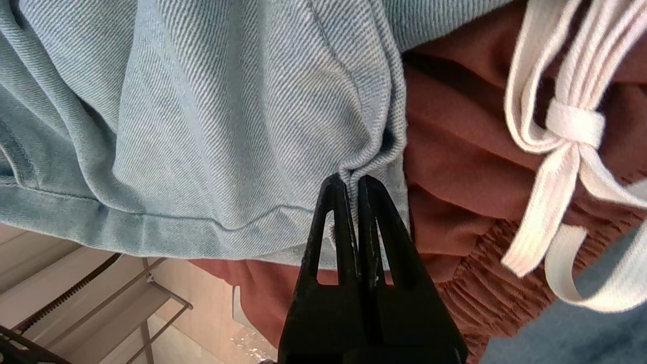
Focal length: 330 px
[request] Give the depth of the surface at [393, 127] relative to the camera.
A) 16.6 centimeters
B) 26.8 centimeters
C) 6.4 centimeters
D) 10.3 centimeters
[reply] D
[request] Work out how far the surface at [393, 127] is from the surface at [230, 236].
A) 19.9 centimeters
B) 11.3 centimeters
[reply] B
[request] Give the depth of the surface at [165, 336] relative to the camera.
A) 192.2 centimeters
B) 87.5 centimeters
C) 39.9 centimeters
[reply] A
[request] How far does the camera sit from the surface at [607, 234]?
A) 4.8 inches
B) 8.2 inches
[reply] A
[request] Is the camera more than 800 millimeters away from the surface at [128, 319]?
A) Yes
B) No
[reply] A
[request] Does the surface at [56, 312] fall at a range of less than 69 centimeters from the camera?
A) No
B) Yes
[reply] A
